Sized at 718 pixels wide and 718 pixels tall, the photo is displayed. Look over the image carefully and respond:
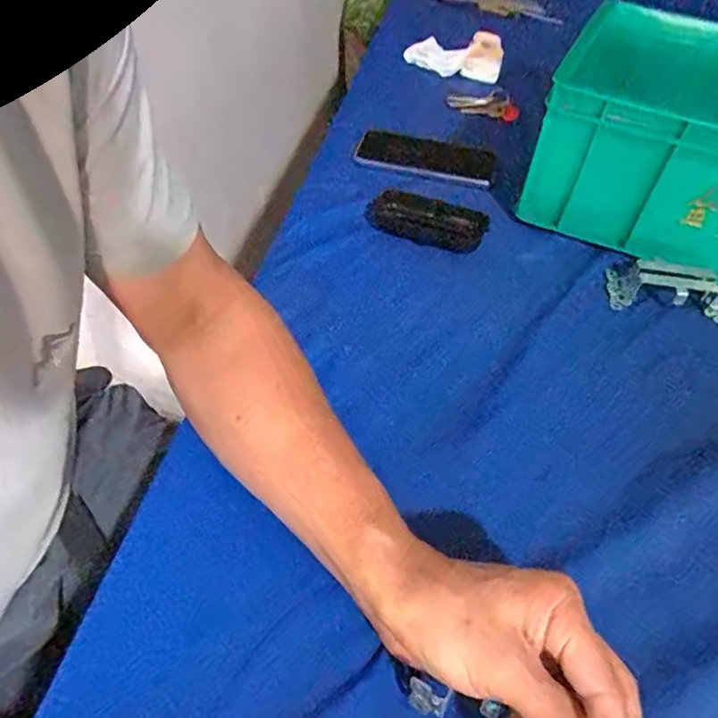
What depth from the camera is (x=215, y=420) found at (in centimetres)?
36.9

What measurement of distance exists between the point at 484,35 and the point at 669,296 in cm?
58.2

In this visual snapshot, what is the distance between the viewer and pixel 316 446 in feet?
1.117

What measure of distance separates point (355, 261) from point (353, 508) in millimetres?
400

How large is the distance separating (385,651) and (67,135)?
0.305m

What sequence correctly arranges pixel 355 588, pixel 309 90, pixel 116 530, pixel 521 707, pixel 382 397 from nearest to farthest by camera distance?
pixel 521 707 < pixel 355 588 < pixel 116 530 < pixel 382 397 < pixel 309 90

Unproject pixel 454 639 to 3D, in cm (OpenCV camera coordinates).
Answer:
(4.3, 12.8, 26.1)

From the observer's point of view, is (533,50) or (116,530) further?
(533,50)

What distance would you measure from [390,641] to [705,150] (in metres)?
0.471

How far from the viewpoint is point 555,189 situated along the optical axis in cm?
58.4

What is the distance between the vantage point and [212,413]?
1.208ft

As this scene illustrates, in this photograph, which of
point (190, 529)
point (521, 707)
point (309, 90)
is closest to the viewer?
point (521, 707)

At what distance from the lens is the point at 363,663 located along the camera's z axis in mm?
316

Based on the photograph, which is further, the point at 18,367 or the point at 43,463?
the point at 43,463

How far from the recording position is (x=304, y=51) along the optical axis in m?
1.594

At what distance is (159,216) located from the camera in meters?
0.323

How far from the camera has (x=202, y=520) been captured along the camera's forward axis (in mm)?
371

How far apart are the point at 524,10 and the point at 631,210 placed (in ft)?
2.290

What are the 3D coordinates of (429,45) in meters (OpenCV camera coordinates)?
(0.110, -0.485, 0.889)

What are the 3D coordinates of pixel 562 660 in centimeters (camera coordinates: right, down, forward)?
(9.3, 13.8, 26.3)

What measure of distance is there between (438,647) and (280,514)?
4.95 inches

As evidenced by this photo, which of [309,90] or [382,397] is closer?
[382,397]

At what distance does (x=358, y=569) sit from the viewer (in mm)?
303
